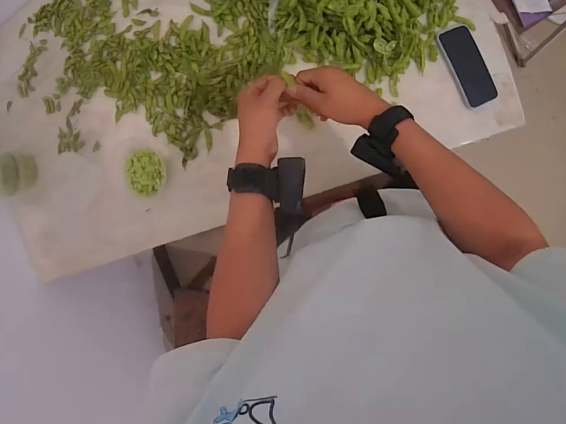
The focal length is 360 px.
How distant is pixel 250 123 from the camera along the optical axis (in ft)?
1.449

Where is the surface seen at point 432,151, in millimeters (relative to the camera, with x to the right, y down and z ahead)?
(167, -67, 372)

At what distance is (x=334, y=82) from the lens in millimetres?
422

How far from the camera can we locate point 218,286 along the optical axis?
1.309 feet

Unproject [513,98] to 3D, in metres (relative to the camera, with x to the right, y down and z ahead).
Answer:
(0.465, -0.223, 0.584)

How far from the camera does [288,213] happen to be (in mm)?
450

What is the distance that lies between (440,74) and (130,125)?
2.021 ft

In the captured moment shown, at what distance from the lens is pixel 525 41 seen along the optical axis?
1.187m

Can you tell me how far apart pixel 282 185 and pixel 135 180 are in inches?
14.04

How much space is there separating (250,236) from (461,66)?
0.509 m

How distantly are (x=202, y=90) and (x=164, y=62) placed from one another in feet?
0.330

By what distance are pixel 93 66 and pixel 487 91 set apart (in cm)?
80.5

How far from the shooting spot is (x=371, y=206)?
1.452 feet

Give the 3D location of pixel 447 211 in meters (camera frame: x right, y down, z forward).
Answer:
(0.185, 0.001, 0.374)

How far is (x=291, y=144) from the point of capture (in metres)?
0.747

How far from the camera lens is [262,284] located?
403 mm

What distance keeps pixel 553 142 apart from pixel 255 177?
1.568 meters

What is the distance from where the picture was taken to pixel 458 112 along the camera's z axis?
1.992 feet
